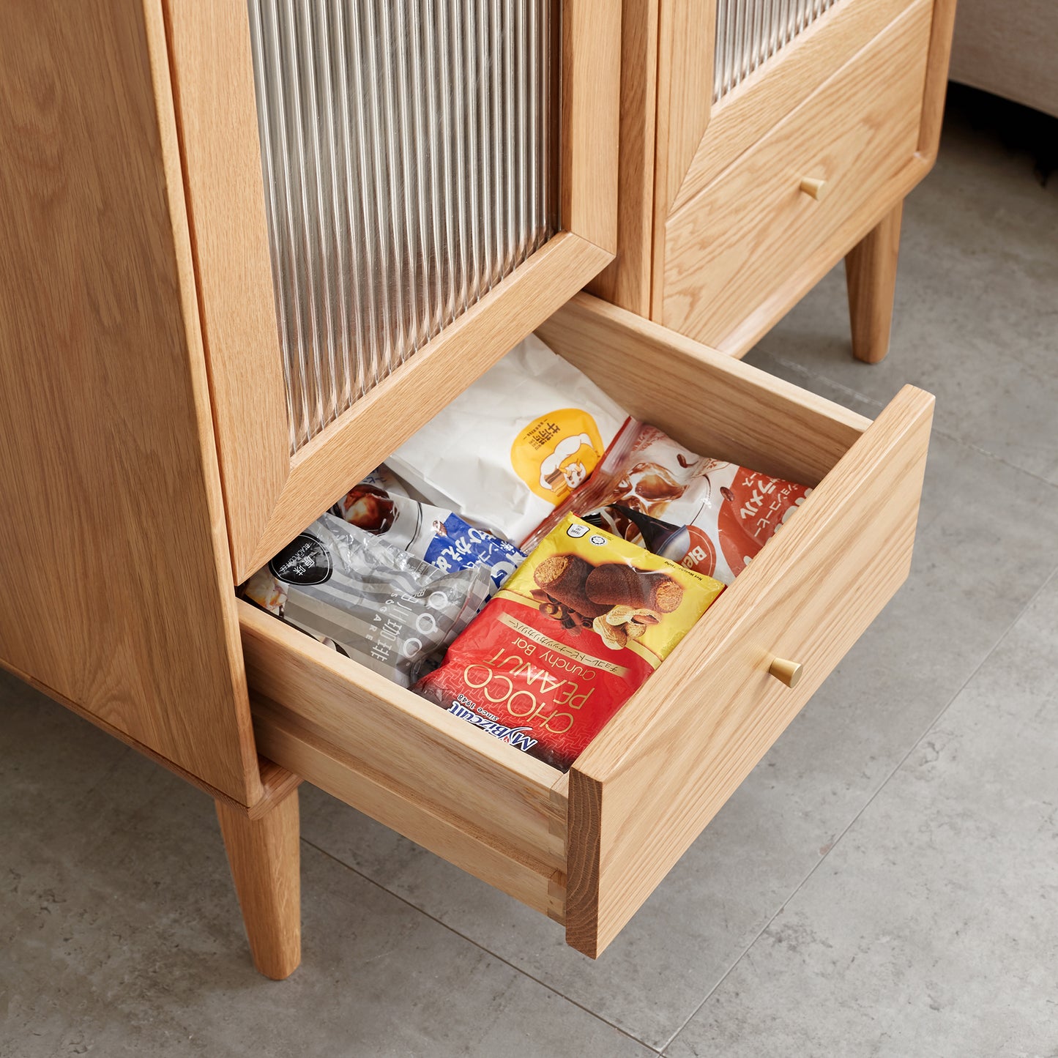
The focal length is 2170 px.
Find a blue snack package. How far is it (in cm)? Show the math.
Position in the image: (425, 528)
Edges: (347, 494), (516, 568)
Size in the image = sqrt((516 - 347)^2 + (568 - 494)^2) = 184 px
Physical size ≈ 12.5 cm
Distance = focal length * physical size / size in the image = 2170 * 12.5 / 184 = 147.4 cm
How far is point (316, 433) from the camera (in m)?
1.310
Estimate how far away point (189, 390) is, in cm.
118.2
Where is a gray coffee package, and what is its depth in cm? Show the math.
Position in the image: (368, 597)
Edges: (258, 570), (466, 624)
Size in the image = sqrt((466 - 258)^2 + (624 - 570)^2) = 215 px
Physical size ≈ 13.9 cm
Distance = focal length * physical size / size in the image = 2170 * 13.9 / 215 = 140.3 cm
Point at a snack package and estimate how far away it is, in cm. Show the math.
Position in the image: (568, 640)
Edges: (463, 718), (676, 564)
Size in the image = sqrt((676 - 463)^2 + (718 - 564)^2) = 263 px
Physical size ≈ 16.8 cm
Distance = focal length * physical size / size in the image = 2170 * 16.8 / 263 = 138.6 cm
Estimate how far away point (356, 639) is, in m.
1.385
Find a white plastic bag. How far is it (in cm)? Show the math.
Position in the image: (512, 442)
Edges: (423, 495), (601, 392)
Size in the image = sqrt((601 - 423)^2 + (495 - 392)^2) = 206 px
Physical size ≈ 14.5 cm
Distance = focal length * physical size / size in the image = 2170 * 14.5 / 206 = 152.7 cm
